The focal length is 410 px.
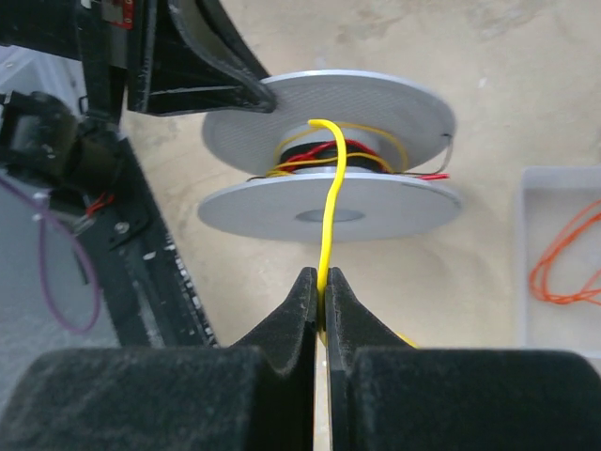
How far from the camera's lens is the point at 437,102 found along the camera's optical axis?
0.260 metres

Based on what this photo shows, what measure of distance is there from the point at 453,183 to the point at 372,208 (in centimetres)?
15.6

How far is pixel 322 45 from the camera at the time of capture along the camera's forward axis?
1.547ft

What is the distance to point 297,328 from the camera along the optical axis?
88 millimetres

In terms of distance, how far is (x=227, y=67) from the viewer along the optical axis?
0.212 metres

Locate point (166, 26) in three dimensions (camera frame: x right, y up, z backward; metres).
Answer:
(-0.061, 0.090, -0.190)

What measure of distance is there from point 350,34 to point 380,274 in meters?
0.274

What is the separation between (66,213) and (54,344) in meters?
0.163

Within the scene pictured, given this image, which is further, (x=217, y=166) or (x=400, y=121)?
(x=217, y=166)

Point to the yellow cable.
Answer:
[332, 190]

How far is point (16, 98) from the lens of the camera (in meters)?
0.399

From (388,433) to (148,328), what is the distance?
0.482 m

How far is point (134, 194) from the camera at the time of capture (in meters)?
0.512

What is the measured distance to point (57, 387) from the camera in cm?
3.3

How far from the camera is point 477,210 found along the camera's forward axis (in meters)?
0.376

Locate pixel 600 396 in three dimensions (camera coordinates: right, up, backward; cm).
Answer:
(2.4, -1.4, -3.0)

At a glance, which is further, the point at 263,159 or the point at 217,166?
the point at 217,166

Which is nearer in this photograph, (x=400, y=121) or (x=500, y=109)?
(x=400, y=121)
